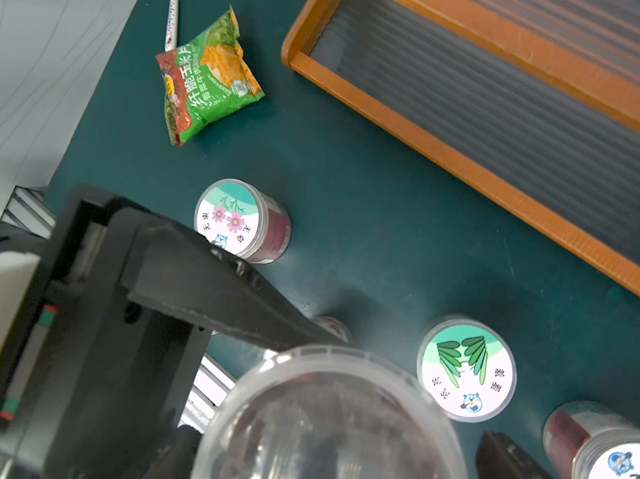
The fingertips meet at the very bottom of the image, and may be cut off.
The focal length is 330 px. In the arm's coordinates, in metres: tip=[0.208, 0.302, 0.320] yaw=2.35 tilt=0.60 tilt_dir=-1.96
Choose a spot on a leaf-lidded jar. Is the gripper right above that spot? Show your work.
Leaf-lidded jar: pixel (465, 370)
Going straight down, the gripper lands at: (397, 337)
Gap right in the image ≈ 0.064 m
Gap up in the image ≈ -0.017 m
Image right, in the arm's axes = (cos(yaw), sin(yaw)) = (cos(2.35), sin(2.35)) = (-0.703, 0.711)
Image up, in the arm's axes = (-sin(yaw), cos(yaw)) = (-0.711, -0.703)
Move = gap right × image right + gap up × image up = 0.064 × (-0.703, 0.711) + (-0.017) × (-0.711, -0.703) = (-0.033, 0.057) m
New position = tip + move = (0.208, 0.302) + (-0.033, 0.057) = (0.175, 0.359) m
Length of the move = √((-0.033)² + 0.057²) = 0.066 m
Lined up (within 0.02 m)? 0.066 ≥ 0.02, so no
